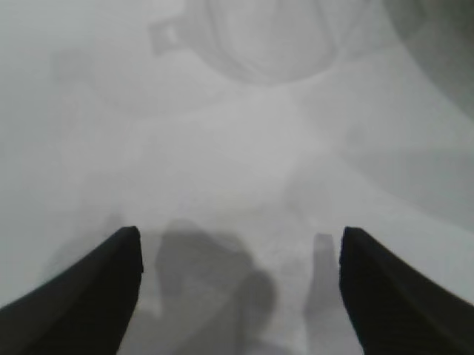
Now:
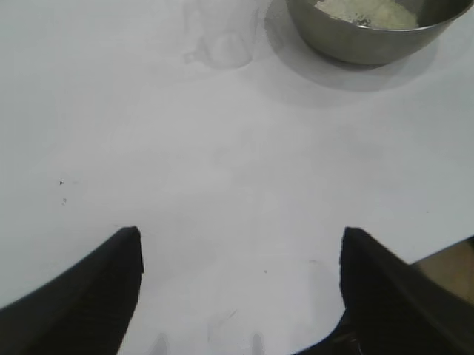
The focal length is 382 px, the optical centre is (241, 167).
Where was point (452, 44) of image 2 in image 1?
out of view
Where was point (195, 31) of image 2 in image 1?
out of view
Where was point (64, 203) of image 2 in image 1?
out of view
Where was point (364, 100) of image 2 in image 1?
out of view
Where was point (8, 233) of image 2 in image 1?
out of view
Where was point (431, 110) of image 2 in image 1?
out of view
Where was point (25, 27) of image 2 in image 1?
out of view
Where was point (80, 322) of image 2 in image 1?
on the gripper
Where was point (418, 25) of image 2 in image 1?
out of view
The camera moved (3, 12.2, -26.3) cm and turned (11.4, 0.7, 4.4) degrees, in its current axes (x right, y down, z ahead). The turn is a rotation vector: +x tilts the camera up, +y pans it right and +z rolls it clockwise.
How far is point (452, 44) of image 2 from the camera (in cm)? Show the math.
Match in image 1: out of view, so can't triangulate
Depth by eye ≈ 46.3 cm
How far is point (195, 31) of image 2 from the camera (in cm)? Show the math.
Match in image 1: out of view, so can't triangulate
Depth by eye ≈ 47.1 cm
